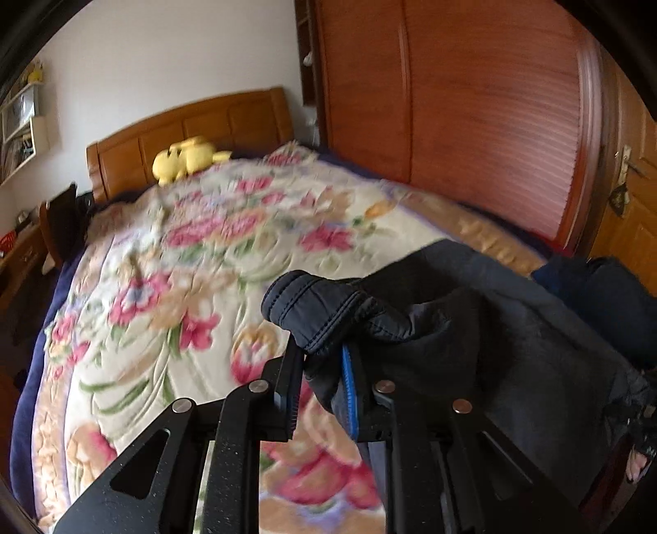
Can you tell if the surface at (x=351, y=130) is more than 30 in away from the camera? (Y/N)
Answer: Y
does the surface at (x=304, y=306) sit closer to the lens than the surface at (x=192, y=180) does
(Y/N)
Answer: Y
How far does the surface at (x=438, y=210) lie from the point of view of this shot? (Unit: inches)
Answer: 24.0 in
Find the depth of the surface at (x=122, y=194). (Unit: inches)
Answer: 43.3 in
